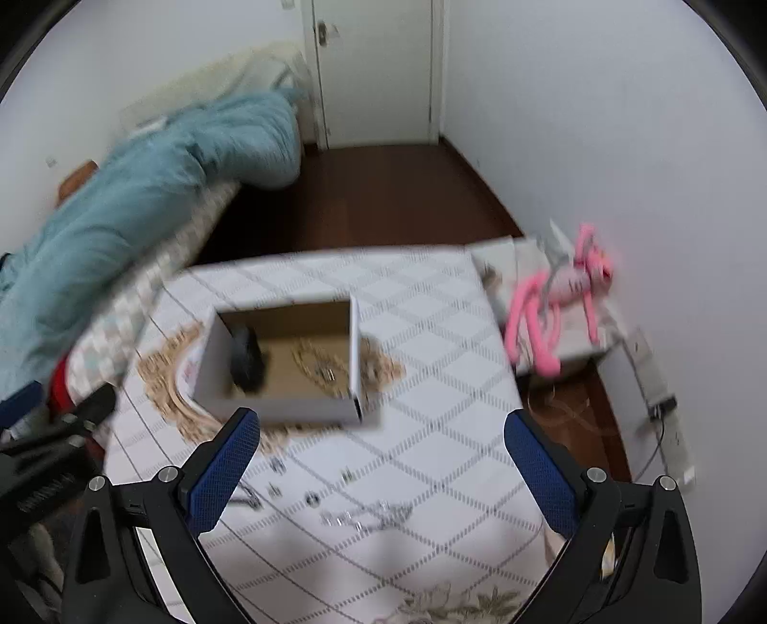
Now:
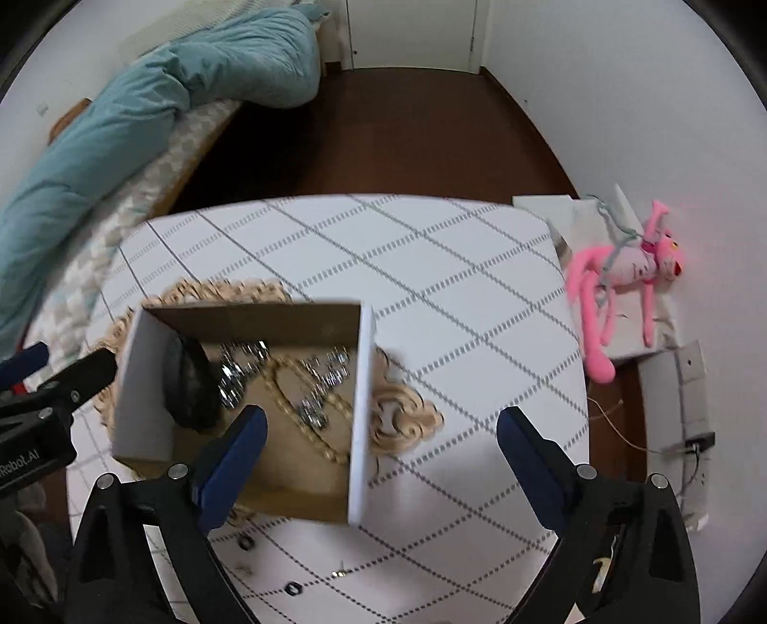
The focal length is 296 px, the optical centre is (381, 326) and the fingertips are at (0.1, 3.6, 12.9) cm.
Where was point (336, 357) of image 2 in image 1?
[338, 342]
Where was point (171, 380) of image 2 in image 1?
[240, 354]
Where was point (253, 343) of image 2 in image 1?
[286, 338]
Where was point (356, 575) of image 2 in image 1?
[358, 480]
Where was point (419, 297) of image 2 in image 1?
[386, 310]
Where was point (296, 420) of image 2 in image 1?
[315, 378]
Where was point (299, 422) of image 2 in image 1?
[317, 379]
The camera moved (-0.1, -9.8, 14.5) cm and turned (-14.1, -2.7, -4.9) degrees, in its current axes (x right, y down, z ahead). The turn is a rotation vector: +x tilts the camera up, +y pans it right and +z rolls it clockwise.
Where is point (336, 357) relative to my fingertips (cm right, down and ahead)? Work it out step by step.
Same point in image 1: (338, 342)
Lens distortion: small
Without the rotation = (338, 342) rotated by (14.1, 2.7, 4.9) degrees = (353, 265)
Parallax in y = 265 - 357 = -92 px
Pixels from centre = 265 - 326 = -61 px
Depth = (focal length · move down - pixels from centre · move ahead) / parallax = (296 · (-9.8) - (-61) · 14.5) / (-92) = (-2900.8 - (-884.5)) / (-92) = -2016.3 / (-92) = 21.9 cm
Right of the camera = (x - centre x) · depth / focal length = (336 - 381) · 21.9 / 296 = -3.3 cm
Down from the camera = (y - centre y) · depth / focal length = (357 - 326) · 21.9 / 296 = 2.3 cm
From the fingertips = (right, down, depth) - fingertips = (-3.3, 2.3, 21.9) - (0.1, 3.6, 12.9) = (-3.4, -1.3, 9.0) cm
Between the fingers? no
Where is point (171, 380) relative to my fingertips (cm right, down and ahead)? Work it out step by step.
Same point in image 1: (240, 354)
Lens distortion: too large to triangulate
Estimated depth ≈ 16.7 cm
Right of the camera ≈ -14.7 cm
Down from the camera ≈ 3.8 cm
From the fingertips = (right, down, depth) - fingertips = (-14.7, 3.8, 16.7) - (0.1, 3.6, 12.9) = (-14.8, 0.2, 3.8) cm
Between the fingers? no
